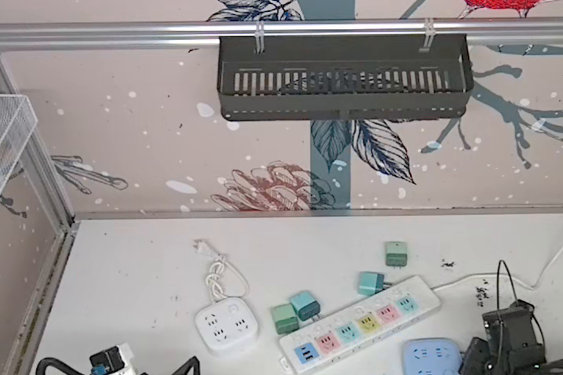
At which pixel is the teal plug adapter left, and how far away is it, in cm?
(306, 307), 105.1 cm
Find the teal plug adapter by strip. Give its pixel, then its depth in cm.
(368, 283), 109.0 cm
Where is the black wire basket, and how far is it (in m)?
(280, 81), 1.079 m
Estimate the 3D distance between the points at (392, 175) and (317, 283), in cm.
30.4
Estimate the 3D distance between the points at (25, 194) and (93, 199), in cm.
14.1
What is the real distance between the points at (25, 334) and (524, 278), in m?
0.973
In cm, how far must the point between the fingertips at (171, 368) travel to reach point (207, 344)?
14.8
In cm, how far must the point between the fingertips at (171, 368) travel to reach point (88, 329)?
27.1
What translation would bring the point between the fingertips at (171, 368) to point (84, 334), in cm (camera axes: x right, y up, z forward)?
-20.3, 2.8, 18.3
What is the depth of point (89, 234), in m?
1.217
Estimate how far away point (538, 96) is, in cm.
107.3
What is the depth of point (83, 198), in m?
1.239
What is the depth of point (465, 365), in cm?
89.5
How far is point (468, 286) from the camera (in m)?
1.094
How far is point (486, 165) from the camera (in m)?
1.201
